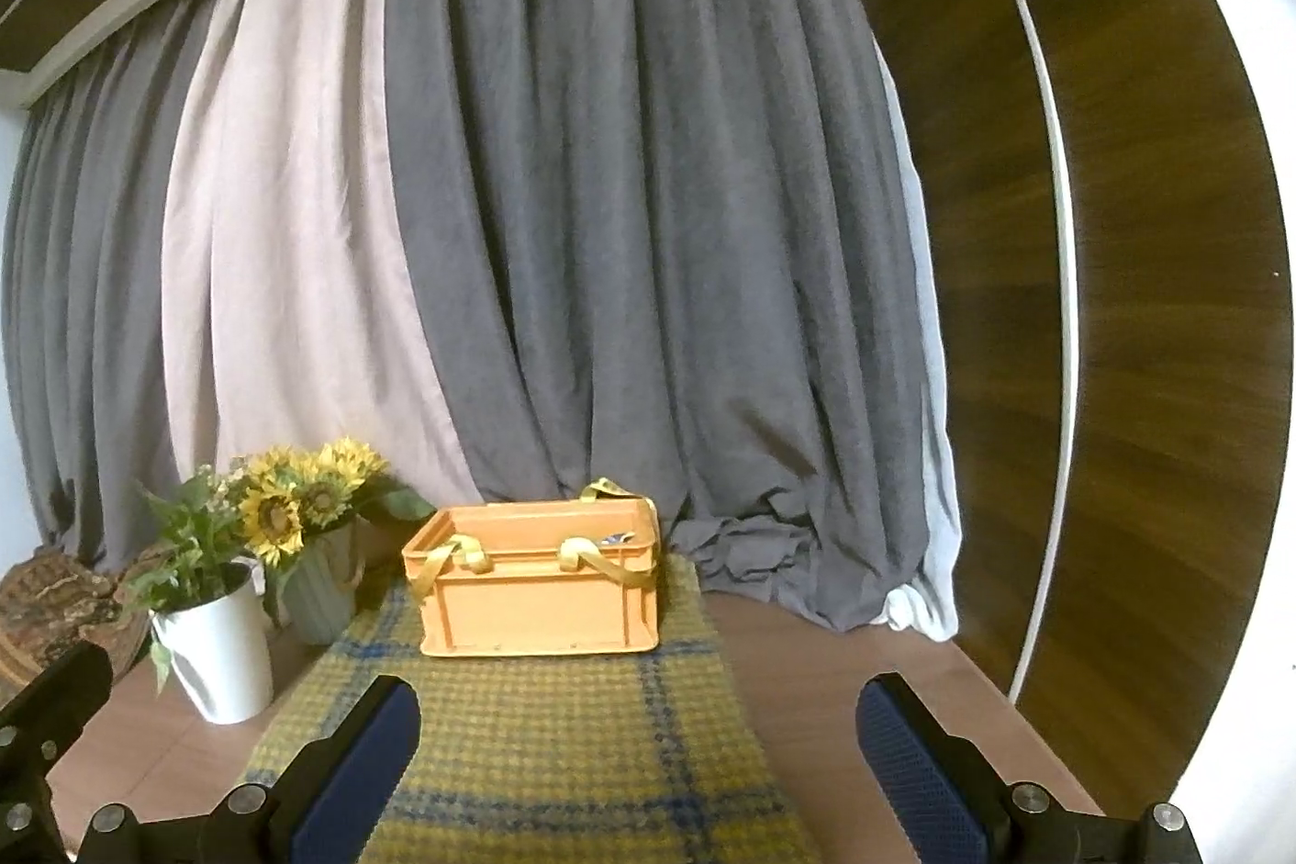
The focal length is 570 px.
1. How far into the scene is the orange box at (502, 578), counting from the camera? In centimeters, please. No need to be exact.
61 centimeters from the camera.
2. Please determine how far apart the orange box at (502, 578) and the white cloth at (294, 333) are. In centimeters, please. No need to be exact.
I get 49 centimeters.
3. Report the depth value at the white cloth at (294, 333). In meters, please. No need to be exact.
Roughly 0.69 meters from the viewpoint.
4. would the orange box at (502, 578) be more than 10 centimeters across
Yes.
